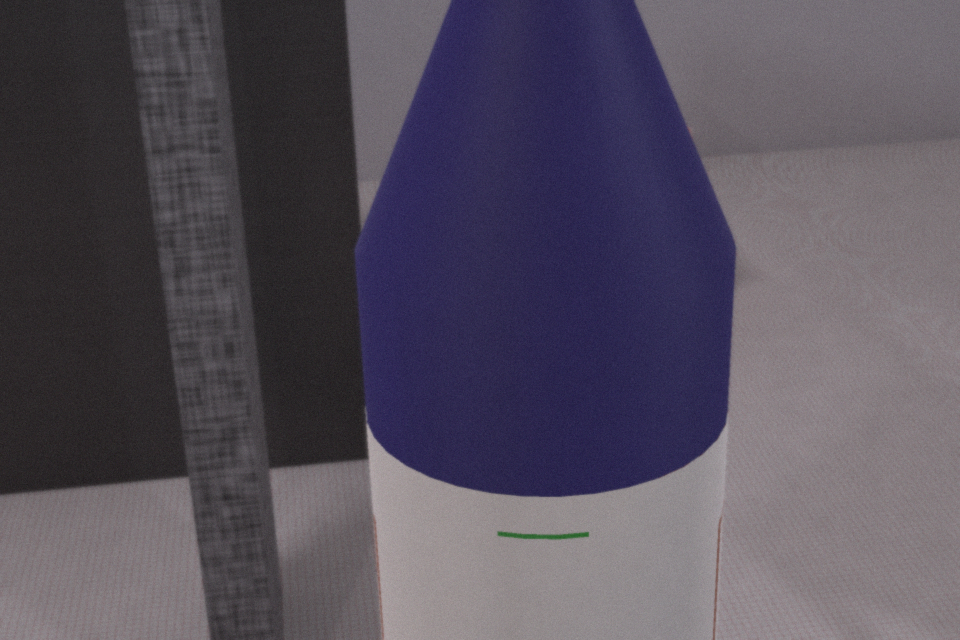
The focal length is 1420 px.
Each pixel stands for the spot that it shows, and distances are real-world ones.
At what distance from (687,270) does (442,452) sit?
0.188ft

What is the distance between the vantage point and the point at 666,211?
10.13 inches

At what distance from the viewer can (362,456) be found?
2.165 metres

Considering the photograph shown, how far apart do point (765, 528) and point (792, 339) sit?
0.615m

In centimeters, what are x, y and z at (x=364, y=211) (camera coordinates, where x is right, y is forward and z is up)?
(-25.7, 315.6, 24.1)

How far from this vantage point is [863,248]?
2879mm

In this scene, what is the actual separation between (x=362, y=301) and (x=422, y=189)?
0.097 ft

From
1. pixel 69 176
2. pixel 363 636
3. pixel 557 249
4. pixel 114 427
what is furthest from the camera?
pixel 114 427

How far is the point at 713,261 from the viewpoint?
265 millimetres

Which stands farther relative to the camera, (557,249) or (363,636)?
(363,636)

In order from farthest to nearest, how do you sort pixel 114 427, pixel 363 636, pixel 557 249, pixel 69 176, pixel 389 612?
pixel 114 427
pixel 69 176
pixel 363 636
pixel 389 612
pixel 557 249

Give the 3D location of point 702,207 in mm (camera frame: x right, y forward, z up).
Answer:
(42, 266, 21)

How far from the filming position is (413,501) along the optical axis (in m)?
0.279

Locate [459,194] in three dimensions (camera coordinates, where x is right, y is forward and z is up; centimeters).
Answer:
(-0.4, 25.4, 2.2)

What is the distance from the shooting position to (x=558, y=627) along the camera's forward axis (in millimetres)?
278

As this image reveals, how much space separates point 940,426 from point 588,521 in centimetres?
207.1

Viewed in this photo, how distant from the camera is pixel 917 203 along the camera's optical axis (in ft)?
10.178

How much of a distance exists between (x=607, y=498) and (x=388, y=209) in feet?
0.224

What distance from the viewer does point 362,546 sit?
1959 millimetres

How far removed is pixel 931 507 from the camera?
6.583ft

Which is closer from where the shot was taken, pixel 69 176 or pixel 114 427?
pixel 69 176

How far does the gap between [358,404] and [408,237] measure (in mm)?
1879
